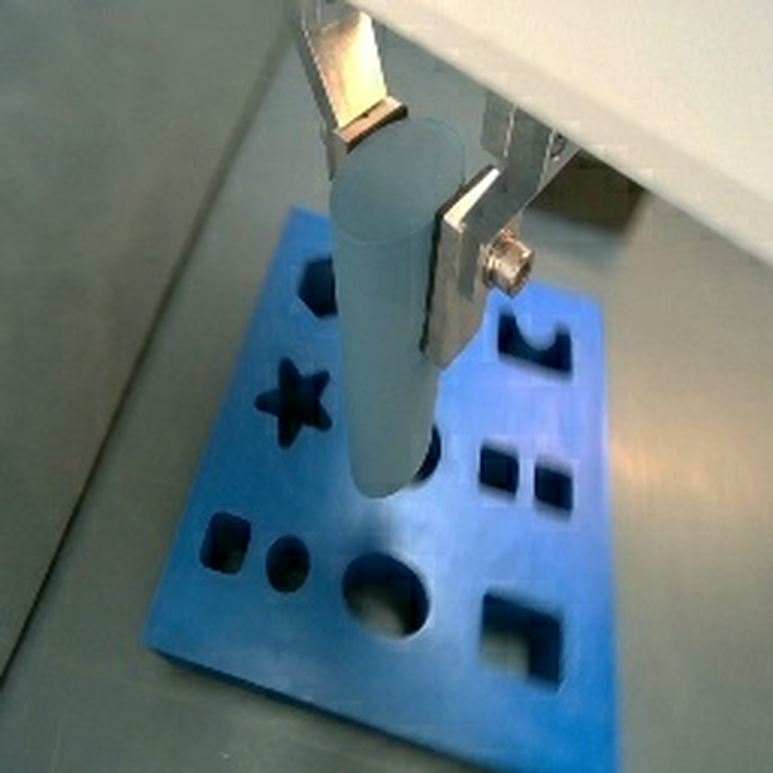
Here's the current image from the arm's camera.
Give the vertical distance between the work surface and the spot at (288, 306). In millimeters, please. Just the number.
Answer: 50
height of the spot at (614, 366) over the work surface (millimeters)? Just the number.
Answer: 0
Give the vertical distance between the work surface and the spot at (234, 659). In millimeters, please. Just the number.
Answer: 49
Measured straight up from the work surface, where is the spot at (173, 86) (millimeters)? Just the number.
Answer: 45
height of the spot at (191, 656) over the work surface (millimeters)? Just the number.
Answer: 49
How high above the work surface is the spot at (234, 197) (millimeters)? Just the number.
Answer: 0
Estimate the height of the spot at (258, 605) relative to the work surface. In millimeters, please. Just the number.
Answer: 50
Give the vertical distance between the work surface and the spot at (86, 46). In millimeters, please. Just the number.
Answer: 90
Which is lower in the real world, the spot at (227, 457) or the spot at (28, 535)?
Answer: spot at (28, 535)
